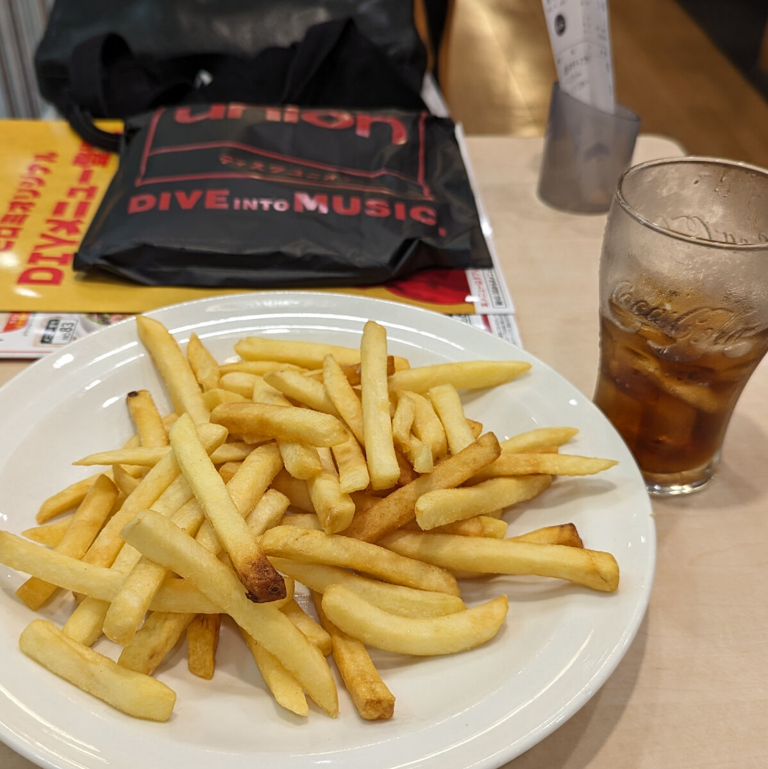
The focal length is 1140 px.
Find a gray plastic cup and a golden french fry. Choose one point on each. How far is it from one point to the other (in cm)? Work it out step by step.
Gray plastic cup: at (584, 153), depth ≈ 62.3 cm
Golden french fry: at (508, 557), depth ≈ 40.4 cm
Difference in the image plane ≈ 19.9 cm
Depth difference = 62.3 − 40.4 = 21.9 cm
Total distance = √(difference in the image plane² + depth difference²) = √(19.9² + 21.9²) = 29.6 cm
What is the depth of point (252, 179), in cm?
59.6
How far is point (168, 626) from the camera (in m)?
0.395
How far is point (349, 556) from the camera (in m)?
0.399
